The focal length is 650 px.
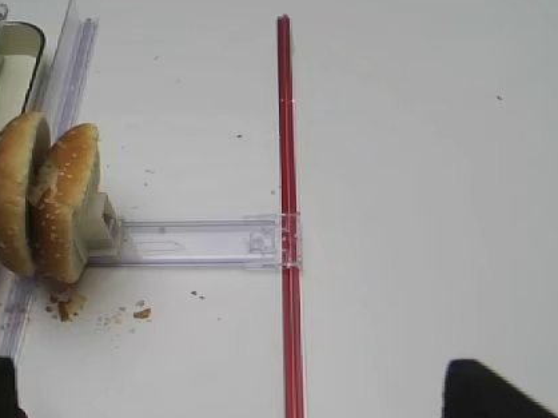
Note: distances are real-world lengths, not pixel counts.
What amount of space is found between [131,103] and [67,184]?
0.173 meters

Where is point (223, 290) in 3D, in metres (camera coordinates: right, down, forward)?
(-0.034, 0.049, 0.392)

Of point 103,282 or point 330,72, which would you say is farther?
point 330,72

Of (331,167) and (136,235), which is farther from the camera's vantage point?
(331,167)

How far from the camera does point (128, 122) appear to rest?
48.1 centimetres

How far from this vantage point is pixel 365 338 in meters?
0.373

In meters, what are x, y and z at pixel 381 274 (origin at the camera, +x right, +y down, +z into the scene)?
(0.062, 0.040, 0.400)

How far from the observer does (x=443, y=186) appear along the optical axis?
44.2 cm

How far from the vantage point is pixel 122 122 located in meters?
0.481

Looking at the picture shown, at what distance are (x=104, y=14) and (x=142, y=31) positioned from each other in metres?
0.043

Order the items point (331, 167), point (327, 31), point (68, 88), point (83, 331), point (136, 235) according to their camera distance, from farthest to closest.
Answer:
1. point (327, 31)
2. point (68, 88)
3. point (331, 167)
4. point (136, 235)
5. point (83, 331)

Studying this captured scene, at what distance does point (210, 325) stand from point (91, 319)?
0.234 feet

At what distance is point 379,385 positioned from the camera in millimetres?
357

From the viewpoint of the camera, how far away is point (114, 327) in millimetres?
377

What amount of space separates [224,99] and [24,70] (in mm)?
164

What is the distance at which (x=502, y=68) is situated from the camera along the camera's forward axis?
1.679ft

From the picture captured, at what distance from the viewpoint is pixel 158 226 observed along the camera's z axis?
422 mm

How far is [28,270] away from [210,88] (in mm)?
217

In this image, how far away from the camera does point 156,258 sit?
40.7 centimetres

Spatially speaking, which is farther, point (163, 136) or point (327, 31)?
point (327, 31)

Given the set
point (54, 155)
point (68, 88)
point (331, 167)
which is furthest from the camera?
point (68, 88)

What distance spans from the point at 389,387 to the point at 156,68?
307 mm

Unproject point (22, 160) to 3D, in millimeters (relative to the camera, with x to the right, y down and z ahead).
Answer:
(-129, -24, 321)
